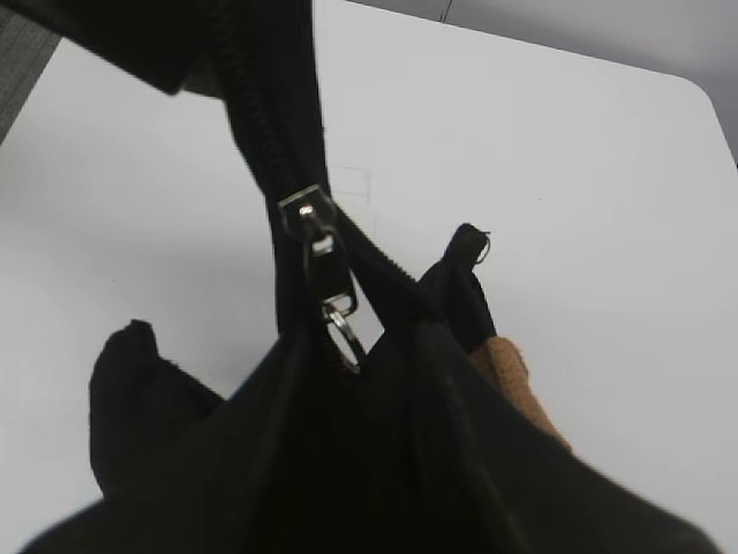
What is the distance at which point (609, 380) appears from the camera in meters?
0.353

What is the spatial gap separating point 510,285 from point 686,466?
0.144 meters

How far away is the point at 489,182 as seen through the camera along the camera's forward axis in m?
0.436

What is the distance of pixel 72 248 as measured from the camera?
13.45 inches

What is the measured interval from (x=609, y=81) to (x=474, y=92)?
145mm

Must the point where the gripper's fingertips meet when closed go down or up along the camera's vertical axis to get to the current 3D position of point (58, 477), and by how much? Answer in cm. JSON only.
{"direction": "down", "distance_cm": 7.9}

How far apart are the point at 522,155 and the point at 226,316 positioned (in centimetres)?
27.2

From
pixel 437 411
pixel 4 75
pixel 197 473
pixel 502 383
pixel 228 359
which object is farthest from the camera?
pixel 4 75

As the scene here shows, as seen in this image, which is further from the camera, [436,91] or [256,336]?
[436,91]

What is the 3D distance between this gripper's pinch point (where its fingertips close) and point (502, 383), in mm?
39

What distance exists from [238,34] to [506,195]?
37.0 centimetres

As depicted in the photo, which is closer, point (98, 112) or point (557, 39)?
point (98, 112)

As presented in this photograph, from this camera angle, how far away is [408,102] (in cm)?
47.7

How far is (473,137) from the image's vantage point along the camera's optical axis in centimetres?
46.3

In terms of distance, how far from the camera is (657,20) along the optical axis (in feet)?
1.851

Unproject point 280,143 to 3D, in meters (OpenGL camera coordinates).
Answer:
(-0.015, 0.018, -0.092)

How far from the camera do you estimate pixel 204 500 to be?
0.064 meters

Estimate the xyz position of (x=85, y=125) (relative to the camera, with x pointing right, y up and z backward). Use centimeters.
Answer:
(-19.9, 9.1, -39.8)

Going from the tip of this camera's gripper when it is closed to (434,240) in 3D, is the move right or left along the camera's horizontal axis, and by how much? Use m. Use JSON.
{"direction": "right", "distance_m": 0.045}

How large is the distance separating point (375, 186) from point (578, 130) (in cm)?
20.1

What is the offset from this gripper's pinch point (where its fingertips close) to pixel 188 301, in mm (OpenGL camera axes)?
(-107, -1, -214)

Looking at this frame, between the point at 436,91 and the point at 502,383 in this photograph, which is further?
the point at 436,91

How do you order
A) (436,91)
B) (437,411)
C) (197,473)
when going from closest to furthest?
(197,473) < (437,411) < (436,91)

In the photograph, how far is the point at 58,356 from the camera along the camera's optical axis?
303 millimetres

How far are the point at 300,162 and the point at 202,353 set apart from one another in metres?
0.249

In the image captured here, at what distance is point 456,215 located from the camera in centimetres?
41.2

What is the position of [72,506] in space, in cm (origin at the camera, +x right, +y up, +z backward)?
(-13.9, -11.6, -26.5)
